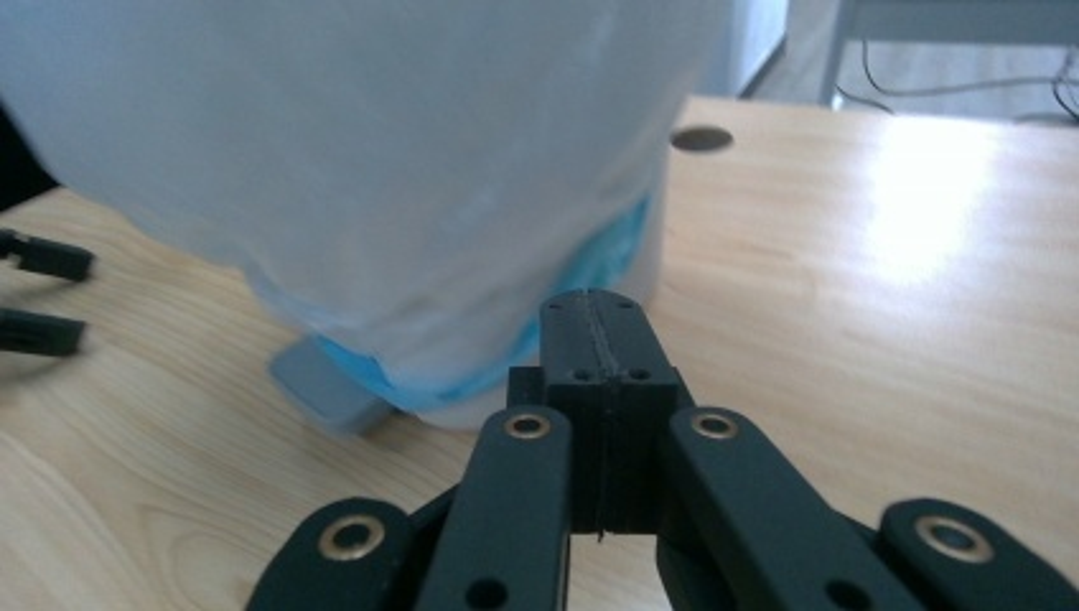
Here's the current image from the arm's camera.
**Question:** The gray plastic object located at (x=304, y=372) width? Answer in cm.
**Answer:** About 2.2 centimeters

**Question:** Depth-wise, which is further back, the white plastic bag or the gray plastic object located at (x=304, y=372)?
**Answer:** The gray plastic object

